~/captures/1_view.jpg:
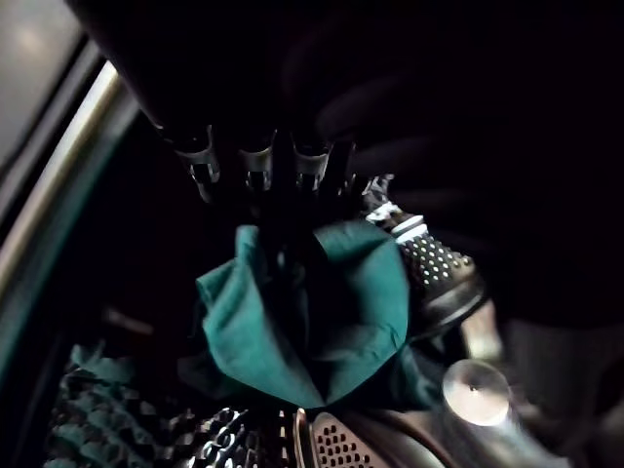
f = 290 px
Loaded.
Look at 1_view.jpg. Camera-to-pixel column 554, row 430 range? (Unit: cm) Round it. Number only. 12
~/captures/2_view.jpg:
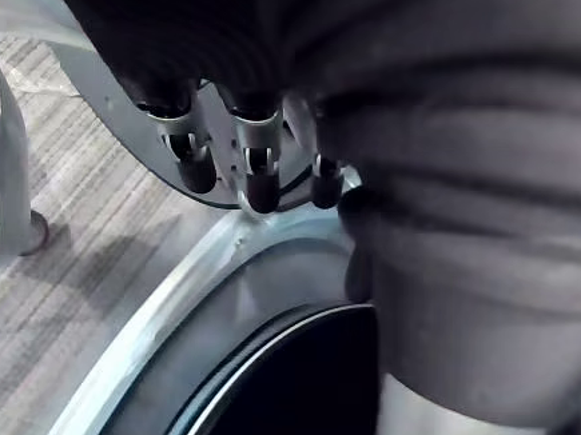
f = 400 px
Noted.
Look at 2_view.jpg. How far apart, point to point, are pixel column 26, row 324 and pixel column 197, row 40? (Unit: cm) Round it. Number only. 70
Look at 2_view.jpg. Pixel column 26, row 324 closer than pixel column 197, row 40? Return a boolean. False
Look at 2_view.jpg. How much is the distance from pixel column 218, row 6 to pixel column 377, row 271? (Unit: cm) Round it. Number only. 5
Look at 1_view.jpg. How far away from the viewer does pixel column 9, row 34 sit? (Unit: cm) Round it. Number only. 15
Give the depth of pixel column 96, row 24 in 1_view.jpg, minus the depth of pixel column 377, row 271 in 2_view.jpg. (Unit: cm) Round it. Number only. -3
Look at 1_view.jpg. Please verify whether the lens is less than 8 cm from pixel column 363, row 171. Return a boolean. True
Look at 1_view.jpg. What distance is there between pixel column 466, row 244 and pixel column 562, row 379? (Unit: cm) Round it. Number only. 7
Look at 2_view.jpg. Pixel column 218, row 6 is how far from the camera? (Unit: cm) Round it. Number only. 7
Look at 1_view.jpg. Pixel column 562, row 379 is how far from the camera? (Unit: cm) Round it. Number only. 9
